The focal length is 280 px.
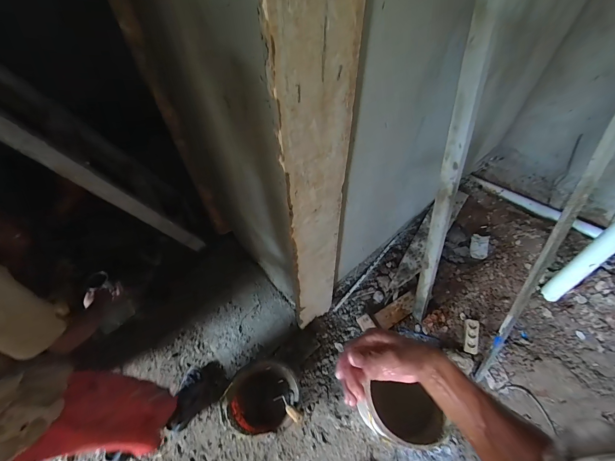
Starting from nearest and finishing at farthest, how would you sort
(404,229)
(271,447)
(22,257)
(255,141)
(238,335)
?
(255,141)
(22,257)
(271,447)
(238,335)
(404,229)

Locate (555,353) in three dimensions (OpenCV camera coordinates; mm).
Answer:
(1161, 575, 1334)

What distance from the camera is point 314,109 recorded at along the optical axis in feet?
1.758

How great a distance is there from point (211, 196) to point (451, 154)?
1.022 m

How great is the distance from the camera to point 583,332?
1381 mm

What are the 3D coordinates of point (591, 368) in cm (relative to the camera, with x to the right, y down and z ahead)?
(128.5, 62.6, 129.0)

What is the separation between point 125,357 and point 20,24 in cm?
148.5

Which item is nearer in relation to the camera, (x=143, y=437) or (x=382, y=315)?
(x=143, y=437)

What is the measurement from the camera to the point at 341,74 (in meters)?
0.530

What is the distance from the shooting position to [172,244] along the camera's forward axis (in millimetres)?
1644

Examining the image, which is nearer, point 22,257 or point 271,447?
point 22,257

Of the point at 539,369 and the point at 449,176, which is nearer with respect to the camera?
the point at 449,176

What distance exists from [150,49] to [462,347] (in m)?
1.730

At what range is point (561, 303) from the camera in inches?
57.19

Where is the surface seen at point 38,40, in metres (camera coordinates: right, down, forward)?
(-1.122, -0.795, 1.190)

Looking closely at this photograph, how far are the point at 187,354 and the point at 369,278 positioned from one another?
3.415ft

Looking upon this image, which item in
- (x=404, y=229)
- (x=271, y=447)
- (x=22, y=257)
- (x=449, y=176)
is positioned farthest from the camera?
(x=404, y=229)

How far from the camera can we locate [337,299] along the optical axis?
5.036ft

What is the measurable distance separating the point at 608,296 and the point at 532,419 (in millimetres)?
729

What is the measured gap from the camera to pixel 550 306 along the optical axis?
4.767ft

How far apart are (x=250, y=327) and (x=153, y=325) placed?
1.763 ft

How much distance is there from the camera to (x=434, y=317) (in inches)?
56.29

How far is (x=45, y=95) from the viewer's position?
126.8cm
